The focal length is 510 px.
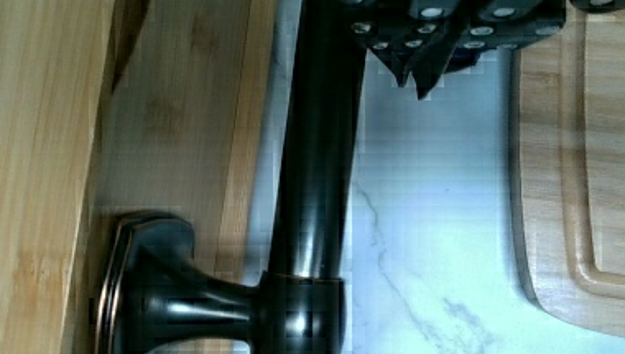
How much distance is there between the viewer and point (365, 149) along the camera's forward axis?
9.48 inches

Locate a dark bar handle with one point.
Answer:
(319, 186)

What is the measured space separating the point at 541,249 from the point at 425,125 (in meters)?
0.076

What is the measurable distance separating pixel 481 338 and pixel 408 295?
0.036 metres

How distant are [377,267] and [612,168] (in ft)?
0.342

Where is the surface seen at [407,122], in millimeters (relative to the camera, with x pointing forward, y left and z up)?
(238, -44, 26)

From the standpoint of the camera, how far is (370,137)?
241mm

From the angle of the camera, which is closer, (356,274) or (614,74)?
(614,74)

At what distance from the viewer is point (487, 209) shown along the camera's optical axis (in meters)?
0.228

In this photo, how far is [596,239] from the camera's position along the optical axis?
0.616ft

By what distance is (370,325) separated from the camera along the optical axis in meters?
0.235

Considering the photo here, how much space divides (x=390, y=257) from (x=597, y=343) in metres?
0.093

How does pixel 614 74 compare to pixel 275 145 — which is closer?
pixel 614 74

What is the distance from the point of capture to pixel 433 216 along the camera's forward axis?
0.233 m

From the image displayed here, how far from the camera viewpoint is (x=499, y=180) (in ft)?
0.748

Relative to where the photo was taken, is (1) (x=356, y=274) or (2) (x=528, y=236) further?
(1) (x=356, y=274)

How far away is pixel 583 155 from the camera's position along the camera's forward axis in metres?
0.191

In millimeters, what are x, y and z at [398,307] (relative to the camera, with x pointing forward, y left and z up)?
(233, -40, -60)
